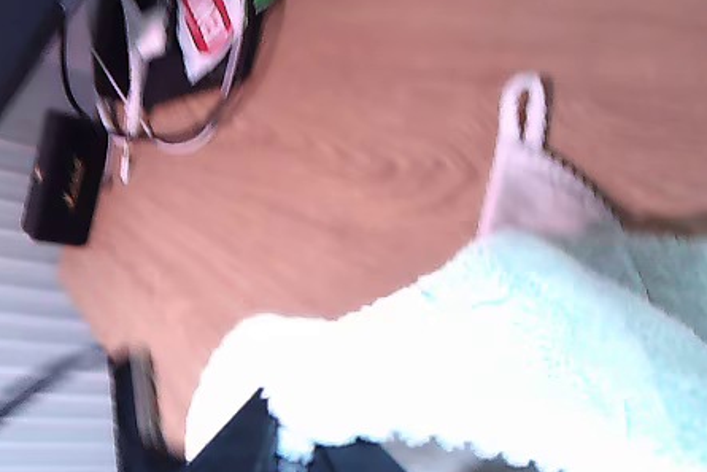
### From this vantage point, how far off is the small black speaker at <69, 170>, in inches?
34.0in

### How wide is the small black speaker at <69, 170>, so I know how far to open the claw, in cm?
8.0cm

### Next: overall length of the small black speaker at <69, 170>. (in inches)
6.1in

